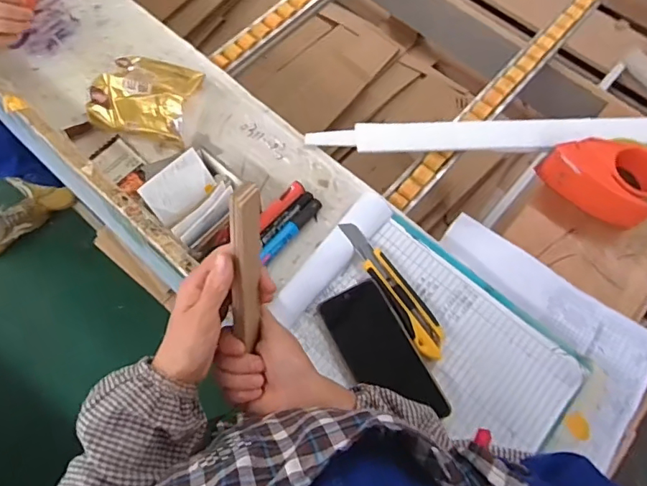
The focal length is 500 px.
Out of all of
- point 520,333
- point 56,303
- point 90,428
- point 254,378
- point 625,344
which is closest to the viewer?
point 90,428

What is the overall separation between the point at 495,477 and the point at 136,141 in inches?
21.99

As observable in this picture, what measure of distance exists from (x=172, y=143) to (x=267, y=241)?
0.184 m

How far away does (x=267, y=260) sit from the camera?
1.958 feet

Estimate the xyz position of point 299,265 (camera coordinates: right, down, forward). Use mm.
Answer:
(-30, 26, 614)

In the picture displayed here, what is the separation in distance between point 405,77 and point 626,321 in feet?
3.279

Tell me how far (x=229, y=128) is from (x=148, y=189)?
0.167 metres

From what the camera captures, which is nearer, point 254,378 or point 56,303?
point 254,378

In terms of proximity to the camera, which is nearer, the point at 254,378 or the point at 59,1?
the point at 254,378

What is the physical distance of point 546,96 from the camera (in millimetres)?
867

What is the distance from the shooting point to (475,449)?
0.318 metres

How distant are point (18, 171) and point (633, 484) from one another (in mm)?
1700

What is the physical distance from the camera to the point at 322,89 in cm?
146.8

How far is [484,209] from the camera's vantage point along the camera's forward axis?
1.324 meters

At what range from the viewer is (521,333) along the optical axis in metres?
0.594

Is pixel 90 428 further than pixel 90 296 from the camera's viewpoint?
No

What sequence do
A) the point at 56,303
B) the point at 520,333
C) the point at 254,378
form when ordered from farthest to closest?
the point at 56,303, the point at 520,333, the point at 254,378

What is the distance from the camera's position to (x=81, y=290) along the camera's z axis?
55.84 inches

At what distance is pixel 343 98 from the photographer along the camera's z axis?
143.7cm

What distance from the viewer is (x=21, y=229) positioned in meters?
1.430

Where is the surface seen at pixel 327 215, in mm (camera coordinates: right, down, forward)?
(3, -36, 638)

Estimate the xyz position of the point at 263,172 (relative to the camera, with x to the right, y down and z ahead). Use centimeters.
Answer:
(-7.9, -9.3, 64.9)

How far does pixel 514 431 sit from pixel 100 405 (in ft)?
1.363
